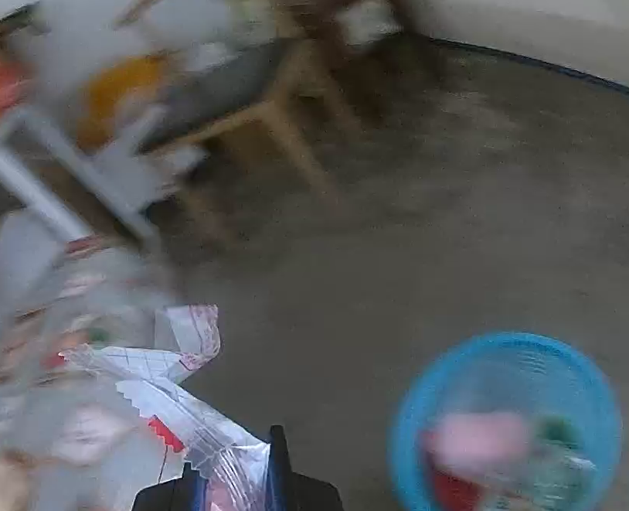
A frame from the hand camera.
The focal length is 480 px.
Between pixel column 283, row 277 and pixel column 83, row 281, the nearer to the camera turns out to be pixel column 83, row 281.
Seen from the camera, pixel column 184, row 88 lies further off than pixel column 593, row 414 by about eighty-five centimetres.
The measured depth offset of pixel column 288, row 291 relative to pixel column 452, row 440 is sixty-two centimetres.
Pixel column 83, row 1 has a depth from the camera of one hundred seventy-six centimetres.
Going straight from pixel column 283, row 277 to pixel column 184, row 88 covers sixty-three centimetres.
